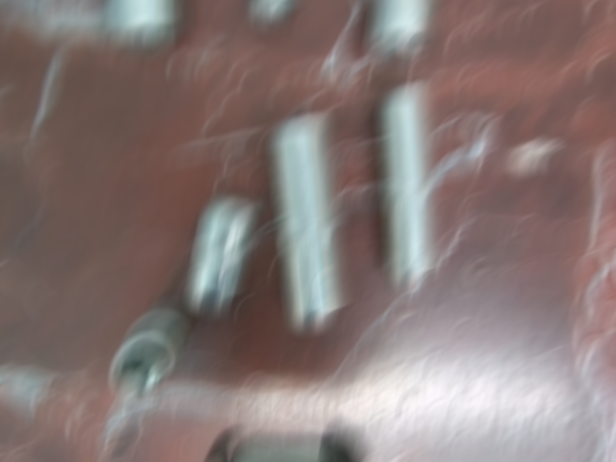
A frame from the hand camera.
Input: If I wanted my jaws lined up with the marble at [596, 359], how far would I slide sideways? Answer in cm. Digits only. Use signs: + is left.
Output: -9
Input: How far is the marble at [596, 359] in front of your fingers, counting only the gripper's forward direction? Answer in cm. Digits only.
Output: 3
